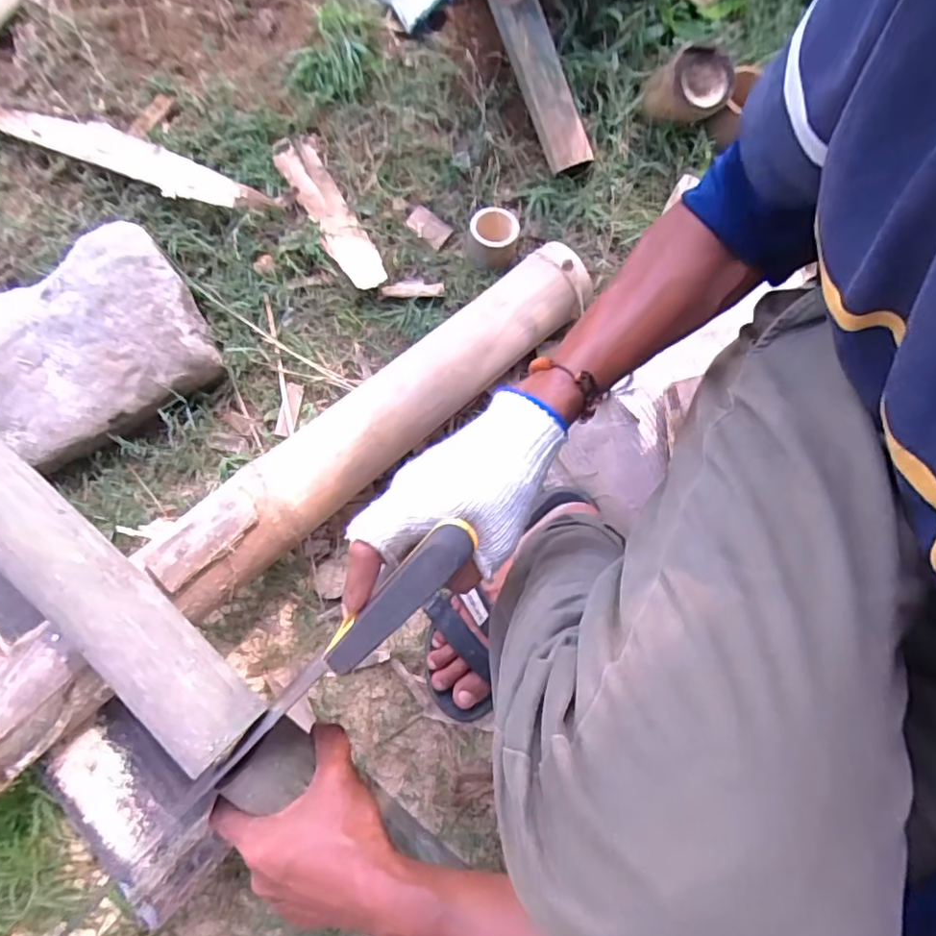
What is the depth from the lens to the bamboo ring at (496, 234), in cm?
73.2
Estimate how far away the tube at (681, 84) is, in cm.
73.9
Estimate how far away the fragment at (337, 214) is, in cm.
71.7
